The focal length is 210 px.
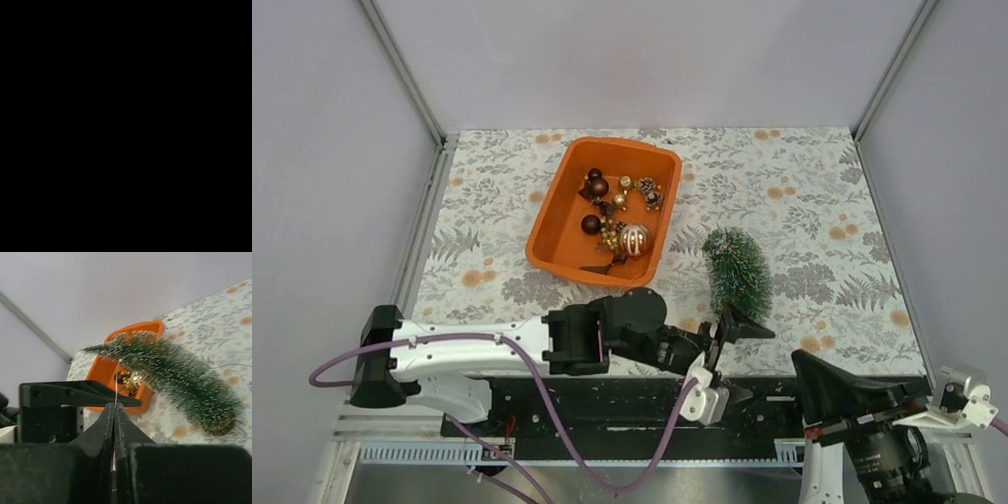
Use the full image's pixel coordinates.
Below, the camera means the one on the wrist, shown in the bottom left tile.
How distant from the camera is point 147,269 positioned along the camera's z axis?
820mm

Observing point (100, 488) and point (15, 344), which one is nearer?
point (100, 488)

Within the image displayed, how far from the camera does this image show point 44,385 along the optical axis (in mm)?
197

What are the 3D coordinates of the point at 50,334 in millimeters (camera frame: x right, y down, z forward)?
(-427, -244, 1138)

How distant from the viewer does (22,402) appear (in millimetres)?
193

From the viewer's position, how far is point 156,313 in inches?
38.25

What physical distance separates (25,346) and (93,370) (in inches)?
18.15

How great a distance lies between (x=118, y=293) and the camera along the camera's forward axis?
2.990 feet

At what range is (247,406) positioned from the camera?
1.728 feet

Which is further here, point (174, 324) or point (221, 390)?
point (174, 324)

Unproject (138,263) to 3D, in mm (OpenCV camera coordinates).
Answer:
(50, -446, 805)

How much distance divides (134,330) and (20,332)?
0.60m

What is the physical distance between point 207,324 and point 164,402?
351mm

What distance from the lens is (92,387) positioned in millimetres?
259

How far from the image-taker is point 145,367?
0.36 m

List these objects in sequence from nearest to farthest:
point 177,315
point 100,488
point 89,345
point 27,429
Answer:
point 100,488
point 27,429
point 177,315
point 89,345

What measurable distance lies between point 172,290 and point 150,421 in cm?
56.6
